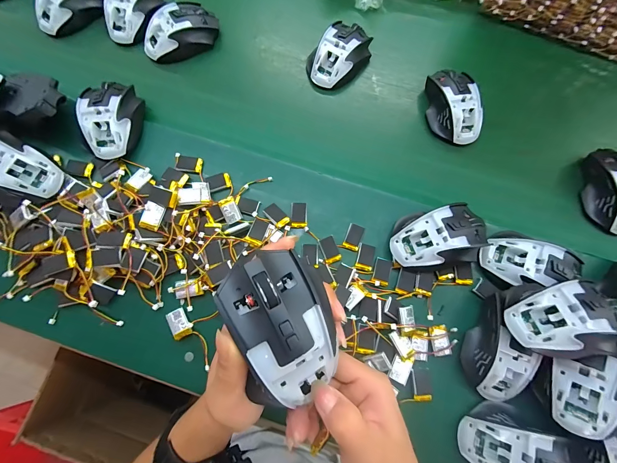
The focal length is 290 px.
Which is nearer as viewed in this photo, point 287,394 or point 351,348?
point 287,394

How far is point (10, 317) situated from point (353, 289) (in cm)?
44.6

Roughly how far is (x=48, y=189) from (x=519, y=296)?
54.7 cm

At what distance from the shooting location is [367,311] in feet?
1.106

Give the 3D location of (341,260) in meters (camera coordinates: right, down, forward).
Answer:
(0.040, 0.036, 0.353)

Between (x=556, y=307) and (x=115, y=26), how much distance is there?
684 mm

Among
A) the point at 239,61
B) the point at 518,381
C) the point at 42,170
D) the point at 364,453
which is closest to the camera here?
the point at 364,453

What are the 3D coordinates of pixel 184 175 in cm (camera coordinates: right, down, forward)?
(-16.3, -7.3, 37.6)

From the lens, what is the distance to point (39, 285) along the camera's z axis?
343mm

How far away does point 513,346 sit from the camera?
0.296m

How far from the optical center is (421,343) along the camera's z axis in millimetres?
324

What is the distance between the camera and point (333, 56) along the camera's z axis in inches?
16.43

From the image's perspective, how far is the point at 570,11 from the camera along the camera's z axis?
434 mm

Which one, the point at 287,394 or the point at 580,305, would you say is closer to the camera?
the point at 287,394

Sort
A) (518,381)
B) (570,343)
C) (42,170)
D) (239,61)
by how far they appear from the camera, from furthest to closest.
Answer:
(239,61)
(42,170)
(518,381)
(570,343)

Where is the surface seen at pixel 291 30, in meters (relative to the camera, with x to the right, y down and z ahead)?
(-0.028, -0.329, 0.468)

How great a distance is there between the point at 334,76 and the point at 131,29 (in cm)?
32.1

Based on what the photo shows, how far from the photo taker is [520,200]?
0.404 m

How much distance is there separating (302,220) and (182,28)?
34.4 centimetres

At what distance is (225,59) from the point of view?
0.453m

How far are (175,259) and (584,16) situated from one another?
684 mm

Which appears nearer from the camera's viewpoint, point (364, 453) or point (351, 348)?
point (364, 453)

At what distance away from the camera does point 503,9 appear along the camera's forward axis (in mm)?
473
